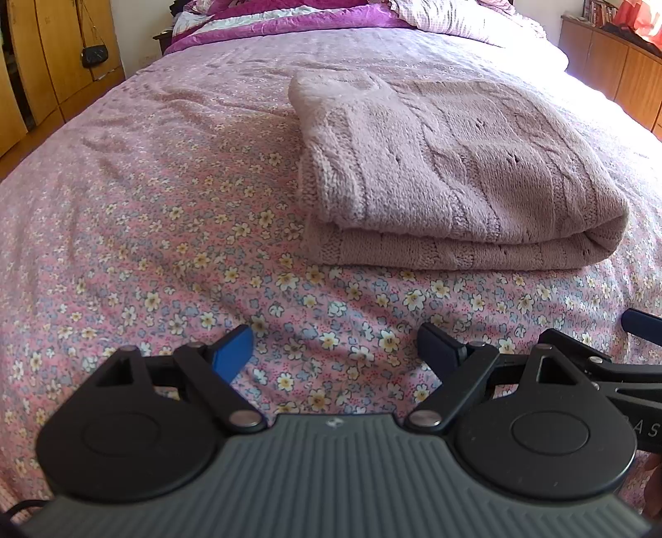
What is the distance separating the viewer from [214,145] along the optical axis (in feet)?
0.81

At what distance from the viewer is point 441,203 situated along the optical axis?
130 millimetres

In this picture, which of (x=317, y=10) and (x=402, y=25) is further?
(x=317, y=10)

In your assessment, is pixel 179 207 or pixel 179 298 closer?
pixel 179 298

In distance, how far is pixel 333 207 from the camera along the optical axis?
0.405ft

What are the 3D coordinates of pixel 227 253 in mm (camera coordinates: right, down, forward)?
(-60, 0, 164)

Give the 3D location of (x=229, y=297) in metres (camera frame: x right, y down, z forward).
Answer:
(-0.054, 0.022, 0.148)

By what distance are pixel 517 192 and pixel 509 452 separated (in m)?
0.13

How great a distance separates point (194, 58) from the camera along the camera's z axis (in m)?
0.76

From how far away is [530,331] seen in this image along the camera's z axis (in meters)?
0.14

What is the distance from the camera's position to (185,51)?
3.104 ft

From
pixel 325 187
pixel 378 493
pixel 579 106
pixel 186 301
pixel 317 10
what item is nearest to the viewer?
pixel 378 493

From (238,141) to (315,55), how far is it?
1.463ft

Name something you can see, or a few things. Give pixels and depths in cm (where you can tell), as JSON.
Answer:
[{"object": "flowered bedspread", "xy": [157, 231], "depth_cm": 17.7}, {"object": "pink cable-knit sweater", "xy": [447, 174]}]

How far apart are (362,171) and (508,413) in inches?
4.03

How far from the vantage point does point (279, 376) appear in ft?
0.42

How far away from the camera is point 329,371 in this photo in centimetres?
12.9

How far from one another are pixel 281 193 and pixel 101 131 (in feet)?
1.28
